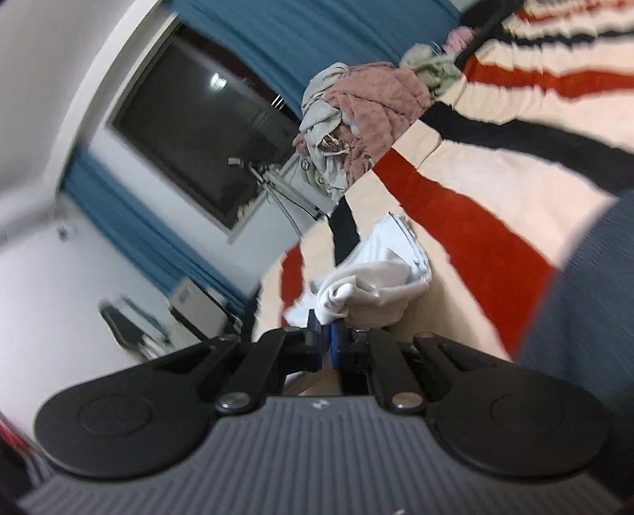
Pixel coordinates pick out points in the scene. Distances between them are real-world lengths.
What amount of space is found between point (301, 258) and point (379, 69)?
43.02 inches

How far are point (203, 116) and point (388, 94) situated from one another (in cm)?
137.8

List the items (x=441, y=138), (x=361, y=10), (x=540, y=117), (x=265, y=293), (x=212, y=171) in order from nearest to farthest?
(x=540, y=117), (x=441, y=138), (x=265, y=293), (x=361, y=10), (x=212, y=171)

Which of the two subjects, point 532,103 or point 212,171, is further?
point 212,171

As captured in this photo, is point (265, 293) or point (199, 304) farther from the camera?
point (199, 304)

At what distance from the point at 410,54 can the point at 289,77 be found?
777 millimetres

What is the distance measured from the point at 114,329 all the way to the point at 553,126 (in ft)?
7.029

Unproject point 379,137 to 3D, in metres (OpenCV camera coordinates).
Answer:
(0.249, -0.478, 1.225)

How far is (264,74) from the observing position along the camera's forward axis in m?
1.620

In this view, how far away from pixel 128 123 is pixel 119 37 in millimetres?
741

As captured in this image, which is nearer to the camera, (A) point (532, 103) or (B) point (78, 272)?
(A) point (532, 103)

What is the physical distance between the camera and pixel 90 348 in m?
1.270

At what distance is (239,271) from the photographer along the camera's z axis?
2.210 m

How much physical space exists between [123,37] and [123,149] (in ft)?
2.981

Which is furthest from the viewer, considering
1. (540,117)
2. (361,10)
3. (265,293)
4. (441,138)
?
(361,10)

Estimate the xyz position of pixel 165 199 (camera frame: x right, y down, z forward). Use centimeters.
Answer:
(-120.3, -34.9, 200.9)

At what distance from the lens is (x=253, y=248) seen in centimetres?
214.5

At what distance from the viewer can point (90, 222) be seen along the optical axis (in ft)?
6.353

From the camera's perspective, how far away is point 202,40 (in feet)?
5.473

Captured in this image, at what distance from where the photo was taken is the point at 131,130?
186.2 centimetres

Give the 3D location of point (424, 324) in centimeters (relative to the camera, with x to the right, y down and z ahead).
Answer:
(11.6, 9.0, 31.5)

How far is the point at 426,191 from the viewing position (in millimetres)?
523

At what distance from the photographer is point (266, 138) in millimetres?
1966
